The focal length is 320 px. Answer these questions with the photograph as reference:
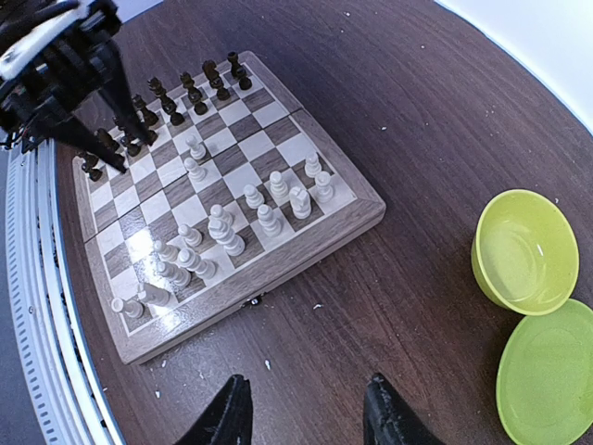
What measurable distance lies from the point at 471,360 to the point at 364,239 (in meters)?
0.153

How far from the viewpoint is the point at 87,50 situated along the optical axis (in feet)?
0.436

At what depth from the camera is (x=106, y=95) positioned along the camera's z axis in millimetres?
152

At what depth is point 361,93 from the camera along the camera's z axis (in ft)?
1.184

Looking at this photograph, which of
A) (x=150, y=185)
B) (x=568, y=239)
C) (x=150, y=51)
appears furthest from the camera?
(x=150, y=51)

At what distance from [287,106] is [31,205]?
414mm

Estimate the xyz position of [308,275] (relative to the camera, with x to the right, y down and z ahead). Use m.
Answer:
(0.006, 0.050, 0.284)

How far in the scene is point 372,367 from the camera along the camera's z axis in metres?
0.246

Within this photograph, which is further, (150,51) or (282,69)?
(150,51)

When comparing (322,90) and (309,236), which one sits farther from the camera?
(322,90)

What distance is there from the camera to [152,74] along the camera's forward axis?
1.399ft

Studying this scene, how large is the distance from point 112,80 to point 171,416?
28.5 centimetres

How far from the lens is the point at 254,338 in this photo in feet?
0.873

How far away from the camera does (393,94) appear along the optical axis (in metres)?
0.357

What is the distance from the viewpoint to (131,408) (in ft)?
0.807

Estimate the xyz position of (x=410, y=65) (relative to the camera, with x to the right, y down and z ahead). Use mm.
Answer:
(149, -210, 375)

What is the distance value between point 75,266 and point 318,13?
51.7 centimetres

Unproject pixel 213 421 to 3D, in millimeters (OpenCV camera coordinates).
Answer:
(-22, 49, 64)

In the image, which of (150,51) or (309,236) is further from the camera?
(150,51)

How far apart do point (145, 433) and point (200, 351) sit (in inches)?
4.42

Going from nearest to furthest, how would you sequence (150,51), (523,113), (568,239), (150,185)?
(568,239), (150,185), (523,113), (150,51)

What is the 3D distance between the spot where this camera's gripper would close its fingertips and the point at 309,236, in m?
0.184

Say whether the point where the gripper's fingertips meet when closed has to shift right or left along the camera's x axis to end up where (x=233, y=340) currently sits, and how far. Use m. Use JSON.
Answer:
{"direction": "left", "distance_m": 0.063}

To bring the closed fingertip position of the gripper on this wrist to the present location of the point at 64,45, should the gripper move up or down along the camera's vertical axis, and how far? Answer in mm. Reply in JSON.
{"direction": "up", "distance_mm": 151}

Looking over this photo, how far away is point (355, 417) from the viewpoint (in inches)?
9.08

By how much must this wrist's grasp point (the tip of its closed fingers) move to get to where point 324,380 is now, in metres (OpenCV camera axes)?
(0.018, 0.083, 0.154)

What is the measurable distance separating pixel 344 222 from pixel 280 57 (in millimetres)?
274
